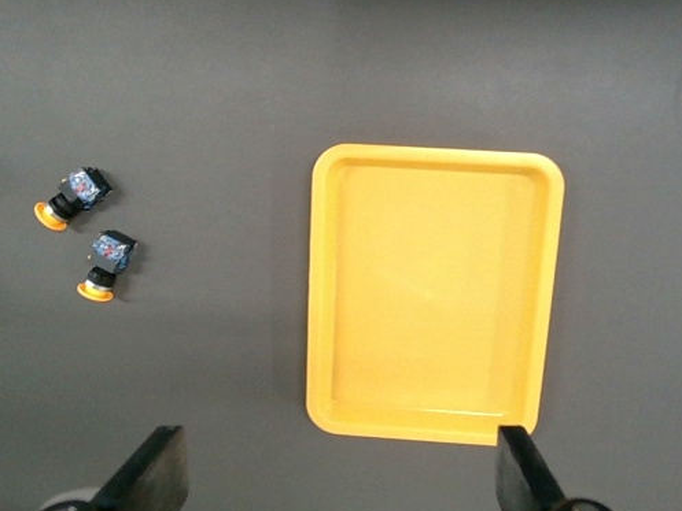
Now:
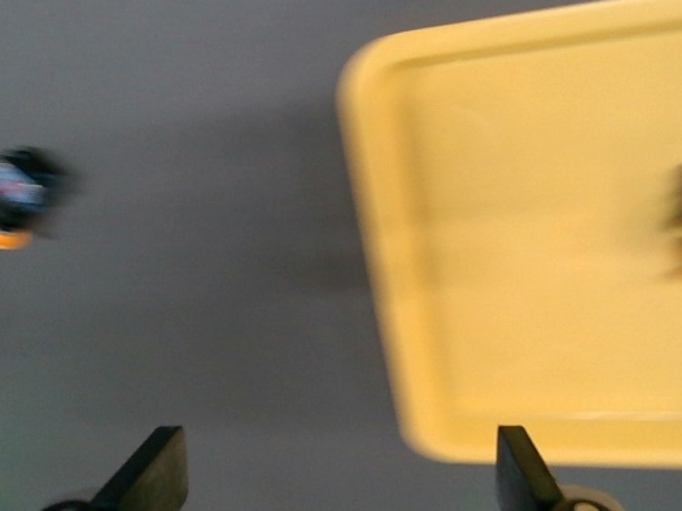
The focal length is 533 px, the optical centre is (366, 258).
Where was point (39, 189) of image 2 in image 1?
[96, 194]
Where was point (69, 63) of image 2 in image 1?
[147, 125]
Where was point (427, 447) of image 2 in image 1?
[321, 421]
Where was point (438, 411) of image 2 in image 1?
[327, 399]
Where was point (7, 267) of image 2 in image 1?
[34, 249]
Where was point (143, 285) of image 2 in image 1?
[138, 277]
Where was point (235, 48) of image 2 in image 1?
[253, 138]
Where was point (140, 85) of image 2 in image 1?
[188, 146]
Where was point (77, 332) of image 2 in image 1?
[68, 309]
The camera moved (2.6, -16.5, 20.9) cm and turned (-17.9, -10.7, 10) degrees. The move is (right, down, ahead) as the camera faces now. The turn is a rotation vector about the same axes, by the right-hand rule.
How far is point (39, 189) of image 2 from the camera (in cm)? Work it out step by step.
Match in image 1: (96, 194)
Lens distortion: small
Without the rotation = (96, 194) rotated by (17.9, 10.7, -10) degrees = (176, 67)
Disparity in x = 176 - 39 = 137 px
Pixels from centre = 176 - 366 = -190 px
Depth = (focal length * move right - pixels from centre * move ahead) / disparity = (533 * 2.6 - (-190) * 20.9) / 137 = (1385.8 - (-3971)) / 137 = 5356.8 / 137 = 39.1 cm
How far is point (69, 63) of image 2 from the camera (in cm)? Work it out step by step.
Match in image 1: (147, 125)
Lens distortion: small
Without the rotation = (147, 125) rotated by (17.9, 10.7, -10) degrees = (202, -21)
Disparity in x = 202 - 69 = 133 px
Pixels from centre = 202 - 366 = -164 px
Depth = (focal length * move right - pixels from centre * move ahead) / disparity = (533 * 2.6 - (-164) * 20.9) / 133 = (1385.8 - (-3427.6)) / 133 = 4813.4 / 133 = 36.2 cm
